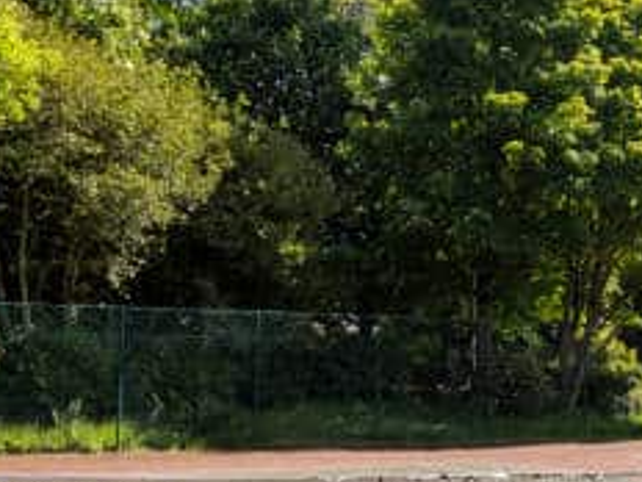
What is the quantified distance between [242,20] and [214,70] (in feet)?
5.55

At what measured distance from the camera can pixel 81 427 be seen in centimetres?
2376

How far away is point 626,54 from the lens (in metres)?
29.6

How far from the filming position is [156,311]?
992 inches

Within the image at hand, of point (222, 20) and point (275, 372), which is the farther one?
point (222, 20)

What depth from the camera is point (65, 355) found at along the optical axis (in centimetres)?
2421

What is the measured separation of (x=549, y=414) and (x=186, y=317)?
32.2 feet

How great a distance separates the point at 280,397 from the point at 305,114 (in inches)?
451

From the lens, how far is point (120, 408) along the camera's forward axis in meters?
24.3

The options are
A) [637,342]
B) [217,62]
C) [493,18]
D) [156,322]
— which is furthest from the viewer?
[637,342]

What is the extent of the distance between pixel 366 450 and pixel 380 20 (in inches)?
478

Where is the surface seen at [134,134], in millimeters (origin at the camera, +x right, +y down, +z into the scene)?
(-4079, -2357, 27560)

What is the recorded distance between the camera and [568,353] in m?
30.3

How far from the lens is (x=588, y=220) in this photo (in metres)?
27.1

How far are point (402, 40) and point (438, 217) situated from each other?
506 cm

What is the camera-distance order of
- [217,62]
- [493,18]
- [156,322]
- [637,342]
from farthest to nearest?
[637,342], [217,62], [493,18], [156,322]

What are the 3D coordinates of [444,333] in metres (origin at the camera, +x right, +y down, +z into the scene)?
(3.03, 2.27, 29.05)

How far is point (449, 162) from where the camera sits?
2864 centimetres

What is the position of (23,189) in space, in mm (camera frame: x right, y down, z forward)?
(-6621, -1132, 28289)

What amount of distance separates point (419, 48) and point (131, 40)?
8.63m

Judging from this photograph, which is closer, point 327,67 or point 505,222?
point 505,222

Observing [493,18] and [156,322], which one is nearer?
[156,322]

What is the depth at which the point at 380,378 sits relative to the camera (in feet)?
91.2
